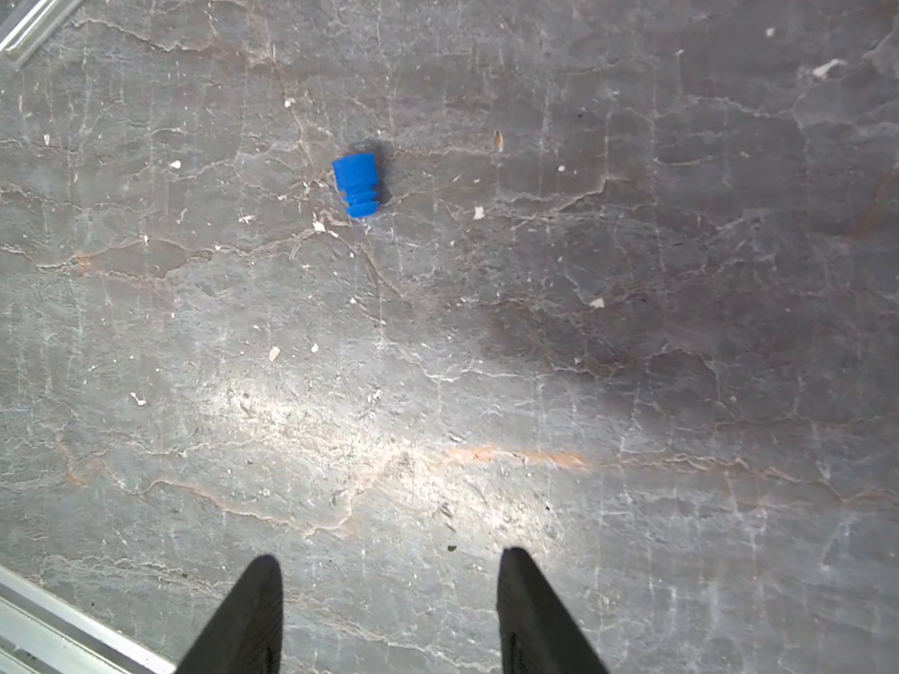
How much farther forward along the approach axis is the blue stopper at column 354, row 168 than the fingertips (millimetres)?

119

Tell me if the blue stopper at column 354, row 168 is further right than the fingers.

nope

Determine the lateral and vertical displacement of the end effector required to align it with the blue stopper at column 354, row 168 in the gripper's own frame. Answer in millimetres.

12 left, then 57 up

